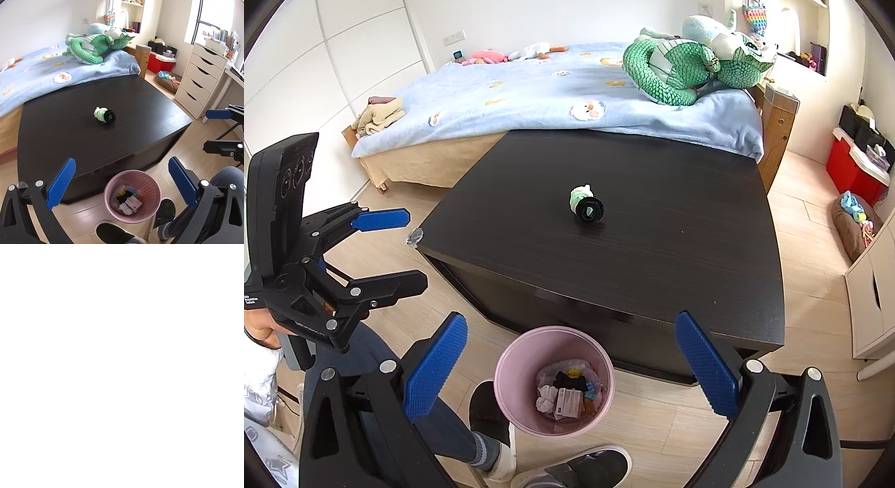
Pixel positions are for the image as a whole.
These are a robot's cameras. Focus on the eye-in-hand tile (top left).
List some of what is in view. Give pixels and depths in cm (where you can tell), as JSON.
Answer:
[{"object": "pink bin", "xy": [150, 180], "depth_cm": 39.9}, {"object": "dark table", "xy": [64, 135], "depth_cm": 28.6}, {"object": "black ring", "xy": [105, 117]}, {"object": "bed", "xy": [26, 75]}]

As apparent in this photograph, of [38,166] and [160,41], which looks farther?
[160,41]

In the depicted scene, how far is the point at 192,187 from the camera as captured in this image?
0.201 feet

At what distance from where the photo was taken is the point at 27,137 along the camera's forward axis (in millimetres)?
261

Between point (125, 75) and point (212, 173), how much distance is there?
91.5 centimetres

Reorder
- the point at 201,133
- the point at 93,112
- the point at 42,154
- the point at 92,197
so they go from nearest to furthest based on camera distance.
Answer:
the point at 42,154
the point at 93,112
the point at 92,197
the point at 201,133

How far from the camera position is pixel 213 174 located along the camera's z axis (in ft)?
1.983

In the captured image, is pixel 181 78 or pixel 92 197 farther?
pixel 181 78

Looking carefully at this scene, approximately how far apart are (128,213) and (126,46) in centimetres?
92.0

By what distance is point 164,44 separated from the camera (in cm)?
132.2

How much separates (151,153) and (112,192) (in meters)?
0.271

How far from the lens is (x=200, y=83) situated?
32.90 inches

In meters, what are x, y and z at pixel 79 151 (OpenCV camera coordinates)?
(-0.102, 0.071, 0.260)

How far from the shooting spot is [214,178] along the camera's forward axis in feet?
0.667

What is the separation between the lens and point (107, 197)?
37.0 cm

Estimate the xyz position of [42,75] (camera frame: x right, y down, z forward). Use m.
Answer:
(-0.422, -0.253, 0.475)

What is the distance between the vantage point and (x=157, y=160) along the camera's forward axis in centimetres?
61.7

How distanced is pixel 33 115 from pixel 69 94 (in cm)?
16.4
